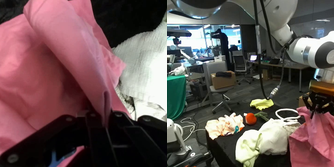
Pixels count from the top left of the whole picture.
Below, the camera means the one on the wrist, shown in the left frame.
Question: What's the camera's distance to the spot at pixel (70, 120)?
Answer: 118 mm

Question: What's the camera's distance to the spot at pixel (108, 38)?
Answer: 388 mm

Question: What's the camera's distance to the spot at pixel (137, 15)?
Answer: 394 mm

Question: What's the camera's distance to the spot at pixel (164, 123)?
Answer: 123 mm

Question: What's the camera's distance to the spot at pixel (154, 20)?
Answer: 410 mm

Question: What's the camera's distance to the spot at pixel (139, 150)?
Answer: 88 mm

